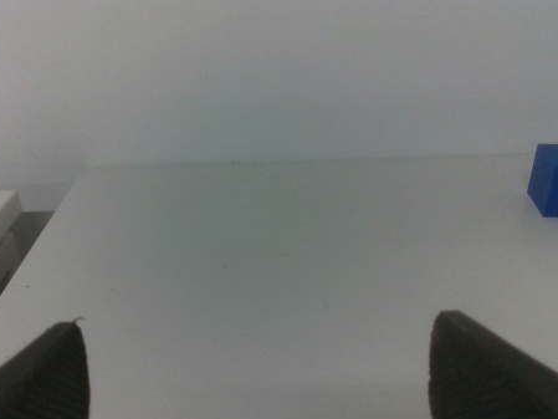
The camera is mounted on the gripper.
- Judging from the image, how far is the spot at (522, 75) from the spot at (47, 315)?
(A) 508 millimeters
(B) 328 millimeters
(C) 137 millimeters
(D) 212 millimeters
- A
- Estimate depth: the spot at (472, 272).
(A) 443 millimeters
(B) 282 millimeters
- A
- i need the depth for the spot at (42, 299)
(A) 422 millimeters
(B) 878 millimeters
- A
- camera to the spot at (11, 348) distance pls
(A) 372 millimeters
(B) 195 millimeters
- A
- What's the range from the camera to the spot at (522, 75)?
(A) 1120 millimeters
(B) 2101 millimeters
(C) 597 millimeters
(D) 3940 millimeters
- C
